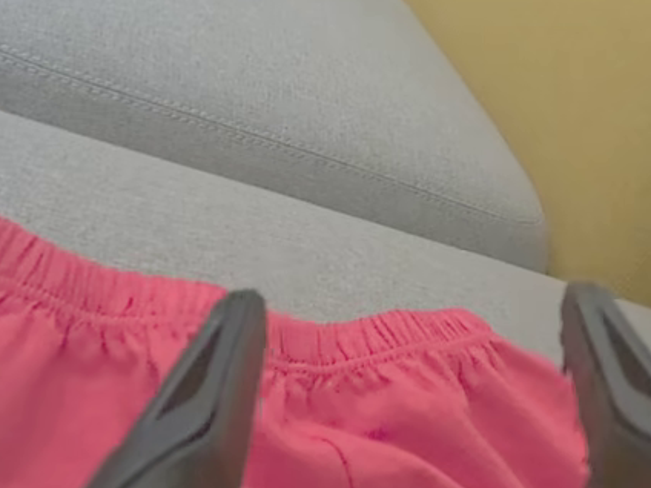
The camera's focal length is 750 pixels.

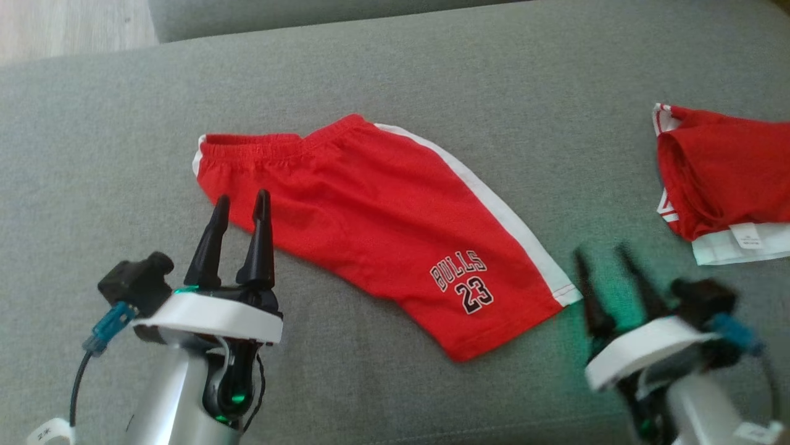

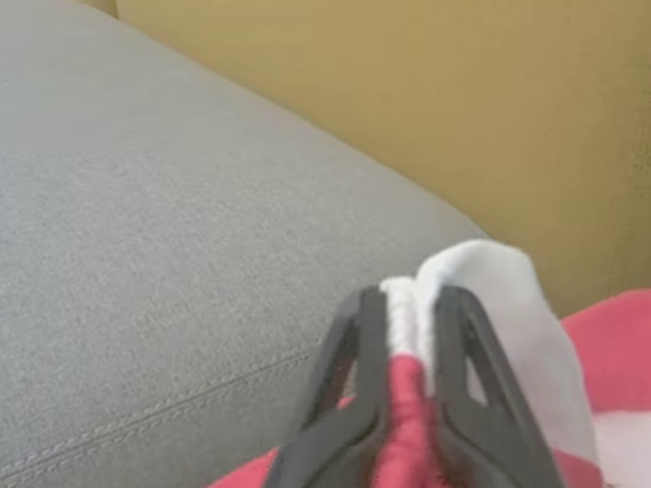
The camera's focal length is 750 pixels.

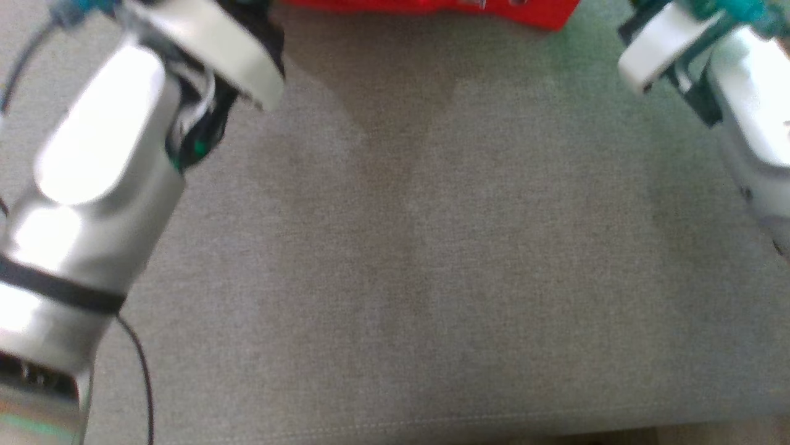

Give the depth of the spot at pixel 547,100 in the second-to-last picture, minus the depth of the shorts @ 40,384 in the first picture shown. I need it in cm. 36.2 cm
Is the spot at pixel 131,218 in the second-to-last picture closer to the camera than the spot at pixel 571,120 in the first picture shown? yep
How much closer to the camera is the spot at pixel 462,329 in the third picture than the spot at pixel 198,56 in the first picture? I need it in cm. 46.3 cm
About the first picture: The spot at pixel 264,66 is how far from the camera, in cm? 58.7 cm
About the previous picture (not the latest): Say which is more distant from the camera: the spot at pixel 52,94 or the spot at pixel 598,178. the spot at pixel 52,94
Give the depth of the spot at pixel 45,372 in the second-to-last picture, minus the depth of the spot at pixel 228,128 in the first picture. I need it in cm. -11.9 cm
